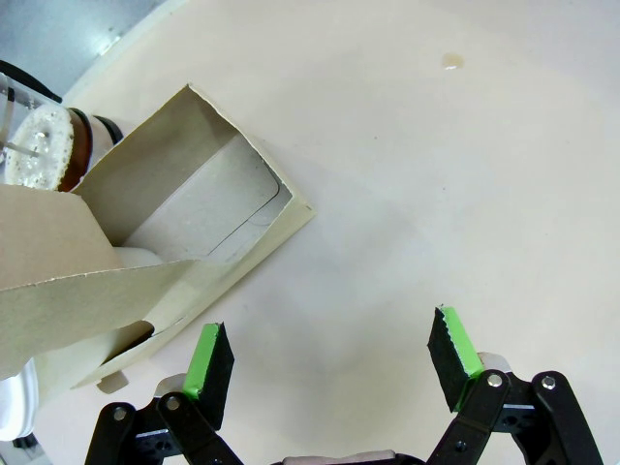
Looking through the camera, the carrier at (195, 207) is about 25.6 cm away.
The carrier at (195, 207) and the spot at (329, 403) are 17.6 cm apart.
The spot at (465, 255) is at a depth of 22.6 cm.
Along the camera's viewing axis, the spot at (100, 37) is 130.2 cm out.
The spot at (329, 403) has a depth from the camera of 23.4 cm.
